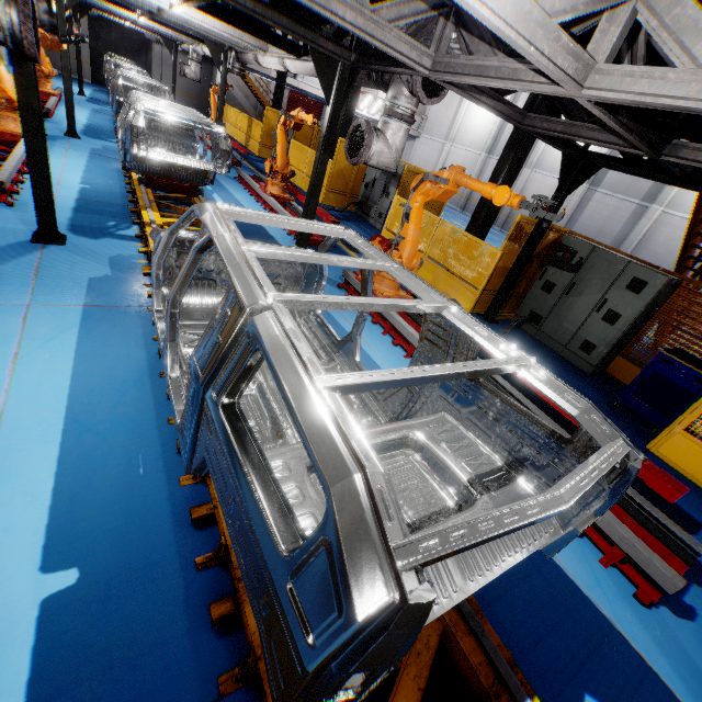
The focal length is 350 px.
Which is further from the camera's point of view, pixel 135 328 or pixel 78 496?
pixel 135 328

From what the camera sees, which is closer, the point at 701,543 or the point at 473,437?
the point at 473,437

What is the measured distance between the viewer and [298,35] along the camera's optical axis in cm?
497

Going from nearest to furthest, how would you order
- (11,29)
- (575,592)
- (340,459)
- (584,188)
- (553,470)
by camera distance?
1. (340,459)
2. (553,470)
3. (575,592)
4. (11,29)
5. (584,188)

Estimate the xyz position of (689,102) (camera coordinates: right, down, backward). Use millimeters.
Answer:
(2239, -1644, -2322)

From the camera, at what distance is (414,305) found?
2.18 metres

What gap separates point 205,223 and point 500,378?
424 centimetres

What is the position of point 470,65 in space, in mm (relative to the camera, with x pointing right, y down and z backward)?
(1262, -3030, -3723)

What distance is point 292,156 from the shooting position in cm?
1513

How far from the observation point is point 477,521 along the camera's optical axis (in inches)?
40.1

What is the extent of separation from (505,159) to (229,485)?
30.5ft

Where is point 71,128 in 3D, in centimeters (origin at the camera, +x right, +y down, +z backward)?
(-790, -629, -994)

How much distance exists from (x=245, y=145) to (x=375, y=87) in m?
17.6

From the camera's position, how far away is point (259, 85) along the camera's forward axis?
33.0m

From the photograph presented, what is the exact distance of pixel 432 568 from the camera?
5.17 ft

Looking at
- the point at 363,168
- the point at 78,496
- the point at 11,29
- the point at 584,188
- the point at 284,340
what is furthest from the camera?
the point at 584,188

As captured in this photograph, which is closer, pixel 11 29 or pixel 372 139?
pixel 11 29

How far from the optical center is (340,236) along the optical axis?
3129 mm

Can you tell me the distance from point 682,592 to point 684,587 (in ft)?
0.34

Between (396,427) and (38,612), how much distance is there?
224cm

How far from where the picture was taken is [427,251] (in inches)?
353

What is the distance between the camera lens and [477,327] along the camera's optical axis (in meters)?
2.22

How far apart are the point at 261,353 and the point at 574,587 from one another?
3.42 metres
